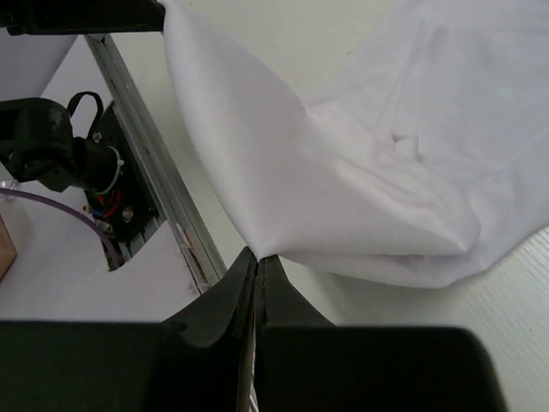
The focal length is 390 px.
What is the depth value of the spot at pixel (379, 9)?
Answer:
About 35.4cm.
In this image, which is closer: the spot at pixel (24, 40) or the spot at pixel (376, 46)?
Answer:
Should be the spot at pixel (376, 46).
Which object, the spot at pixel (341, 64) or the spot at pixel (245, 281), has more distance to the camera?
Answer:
My answer is the spot at pixel (341, 64).
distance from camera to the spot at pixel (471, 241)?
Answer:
Somewhere near 25.4cm.
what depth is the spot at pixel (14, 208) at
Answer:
69.7cm.
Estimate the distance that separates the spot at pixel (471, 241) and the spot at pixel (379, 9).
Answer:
Roughly 23.0cm in a straight line.
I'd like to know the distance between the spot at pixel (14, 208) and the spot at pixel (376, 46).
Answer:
Roughly 68.0cm.
